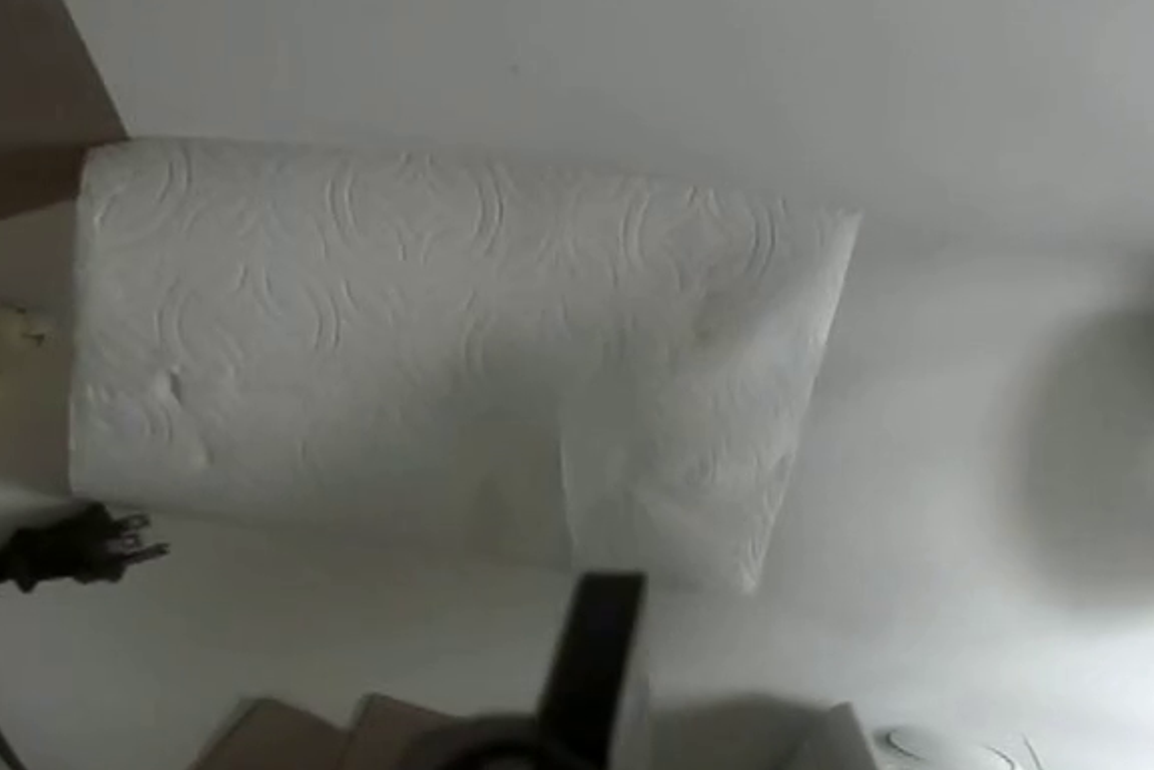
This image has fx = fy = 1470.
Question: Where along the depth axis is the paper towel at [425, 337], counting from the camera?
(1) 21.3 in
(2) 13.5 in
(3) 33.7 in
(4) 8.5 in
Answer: 1

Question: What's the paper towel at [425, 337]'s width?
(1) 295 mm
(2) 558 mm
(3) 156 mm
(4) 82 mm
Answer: 3

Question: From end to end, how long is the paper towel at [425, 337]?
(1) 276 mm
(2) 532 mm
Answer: 1

